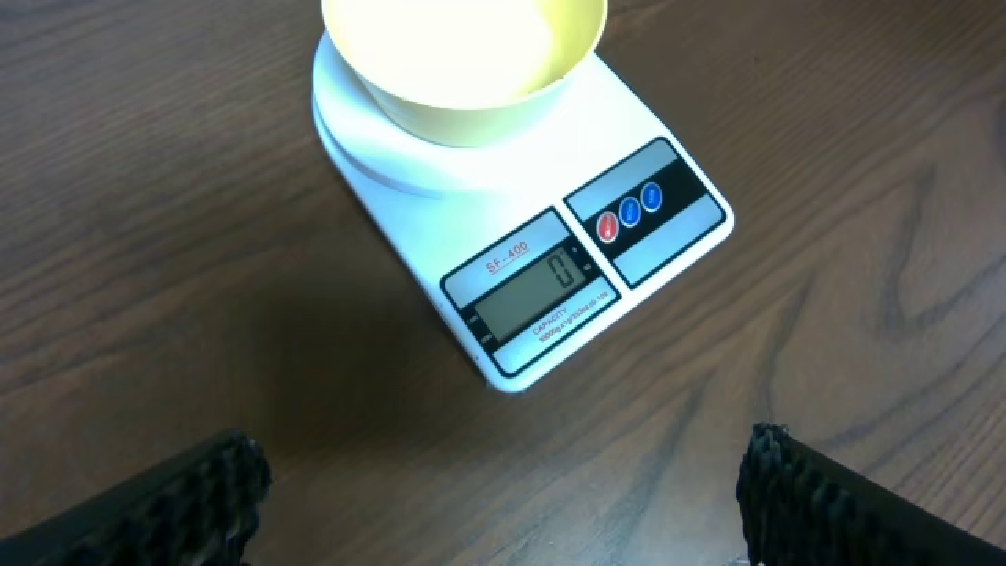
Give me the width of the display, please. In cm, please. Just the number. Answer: 2.0
